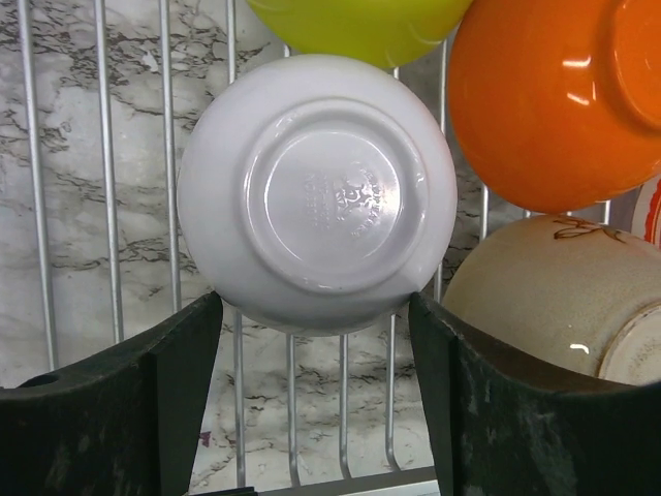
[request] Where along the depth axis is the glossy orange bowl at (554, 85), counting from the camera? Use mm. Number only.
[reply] 145
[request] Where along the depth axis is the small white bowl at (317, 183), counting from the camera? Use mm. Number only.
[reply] 122
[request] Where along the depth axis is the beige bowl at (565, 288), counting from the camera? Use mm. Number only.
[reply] 150
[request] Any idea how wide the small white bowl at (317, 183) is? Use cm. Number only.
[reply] 9.2
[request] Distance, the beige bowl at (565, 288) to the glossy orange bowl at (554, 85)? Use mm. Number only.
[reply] 75
